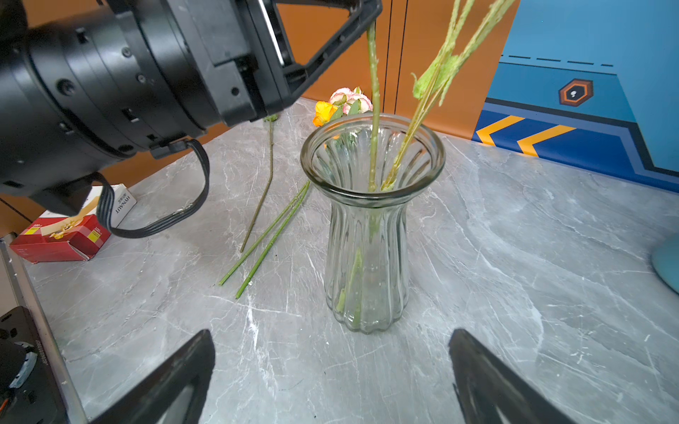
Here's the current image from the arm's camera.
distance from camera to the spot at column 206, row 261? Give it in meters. About 0.376m.
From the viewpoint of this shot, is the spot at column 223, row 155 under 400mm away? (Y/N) N.
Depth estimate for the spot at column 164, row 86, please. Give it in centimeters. About 10.2cm.
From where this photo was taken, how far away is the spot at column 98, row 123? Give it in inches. About 4.0in.
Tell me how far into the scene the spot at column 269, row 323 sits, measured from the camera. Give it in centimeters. About 30.5cm.
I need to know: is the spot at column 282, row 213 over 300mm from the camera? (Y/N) Y.
